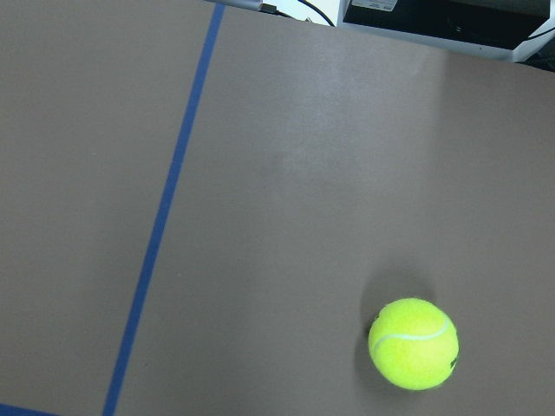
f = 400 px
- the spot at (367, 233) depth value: 37 cm
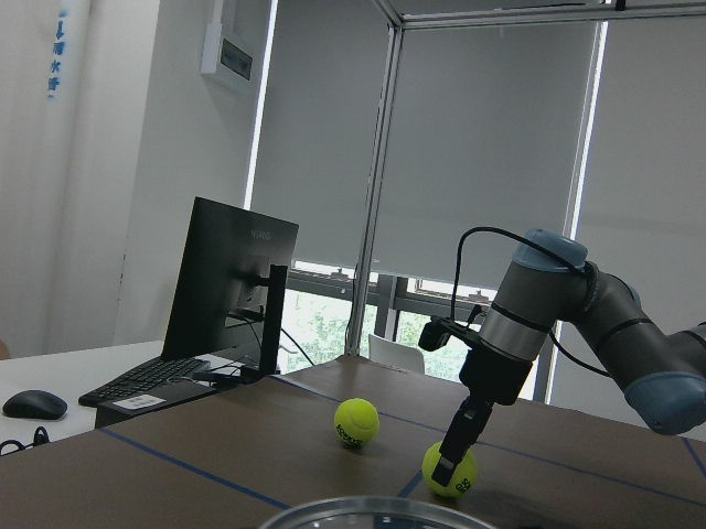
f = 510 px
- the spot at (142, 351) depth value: 147 cm
